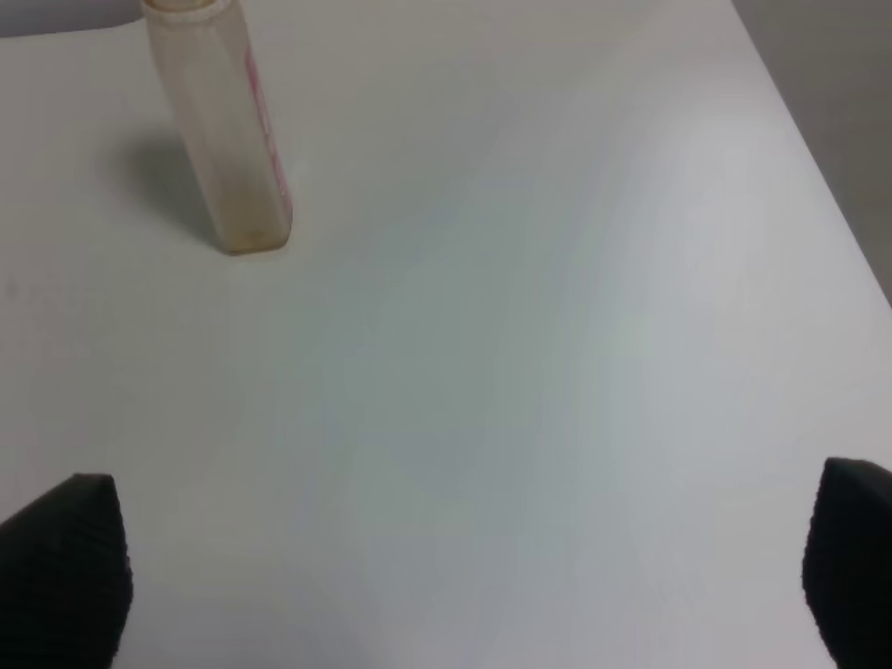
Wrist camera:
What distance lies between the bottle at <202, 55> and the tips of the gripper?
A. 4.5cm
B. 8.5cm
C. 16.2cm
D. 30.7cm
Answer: D
